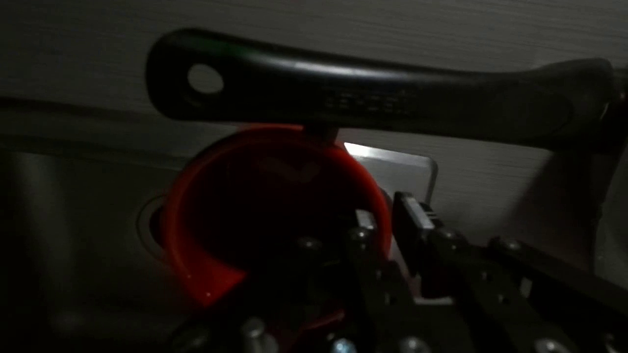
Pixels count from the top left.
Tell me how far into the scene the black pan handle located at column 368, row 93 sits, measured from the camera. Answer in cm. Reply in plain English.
Somewhere near 12.3 cm.

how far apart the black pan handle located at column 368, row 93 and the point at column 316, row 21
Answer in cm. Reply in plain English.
Just about 8.6 cm.

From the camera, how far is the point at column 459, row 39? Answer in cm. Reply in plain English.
Depth: 19.2 cm.

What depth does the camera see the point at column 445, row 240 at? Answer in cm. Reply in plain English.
12.4 cm.

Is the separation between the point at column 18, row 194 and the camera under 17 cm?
No.

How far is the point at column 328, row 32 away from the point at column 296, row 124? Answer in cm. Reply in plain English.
~8.5 cm

